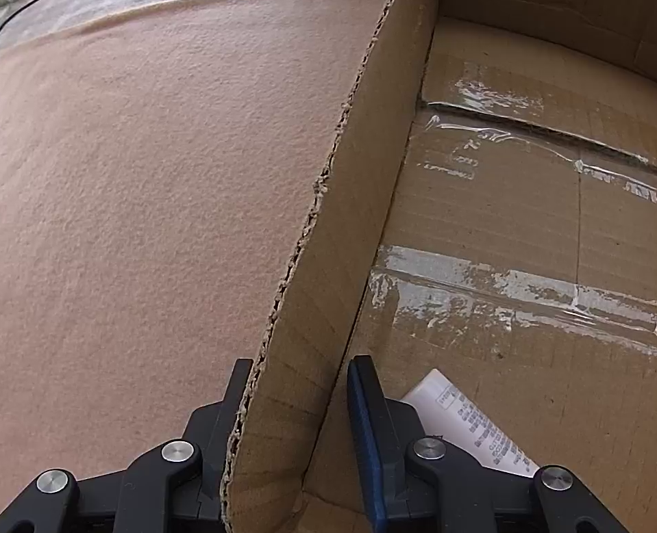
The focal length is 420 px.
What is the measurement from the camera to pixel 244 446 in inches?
2.85

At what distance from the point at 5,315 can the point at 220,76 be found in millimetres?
162

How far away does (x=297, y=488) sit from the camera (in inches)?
4.35

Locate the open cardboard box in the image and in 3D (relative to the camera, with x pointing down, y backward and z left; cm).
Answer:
[355, 164], at (-2.7, -11.1, -0.7)

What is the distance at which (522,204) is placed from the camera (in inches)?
6.04

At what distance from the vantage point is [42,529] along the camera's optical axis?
1.96 inches

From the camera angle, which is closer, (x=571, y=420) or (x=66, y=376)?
(x=571, y=420)

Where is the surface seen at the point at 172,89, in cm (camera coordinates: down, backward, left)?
(-9.5, -20.0, 8.2)

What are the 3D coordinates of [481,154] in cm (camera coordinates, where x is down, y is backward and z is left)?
(-4.7, -16.4, -6.4)

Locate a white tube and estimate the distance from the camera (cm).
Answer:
(472,431), 10.3 cm

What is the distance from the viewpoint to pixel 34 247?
16.8cm

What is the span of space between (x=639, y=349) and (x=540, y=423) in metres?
0.052

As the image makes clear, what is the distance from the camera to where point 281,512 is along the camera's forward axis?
0.309ft

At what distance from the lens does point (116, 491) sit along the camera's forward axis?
68mm

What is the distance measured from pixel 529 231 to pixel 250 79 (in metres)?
0.150

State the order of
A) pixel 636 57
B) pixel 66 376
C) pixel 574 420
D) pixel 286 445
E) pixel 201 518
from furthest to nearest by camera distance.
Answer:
pixel 636 57
pixel 66 376
pixel 574 420
pixel 286 445
pixel 201 518

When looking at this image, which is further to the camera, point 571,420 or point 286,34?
point 286,34

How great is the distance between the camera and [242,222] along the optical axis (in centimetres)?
16.3

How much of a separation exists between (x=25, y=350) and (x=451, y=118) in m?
0.214
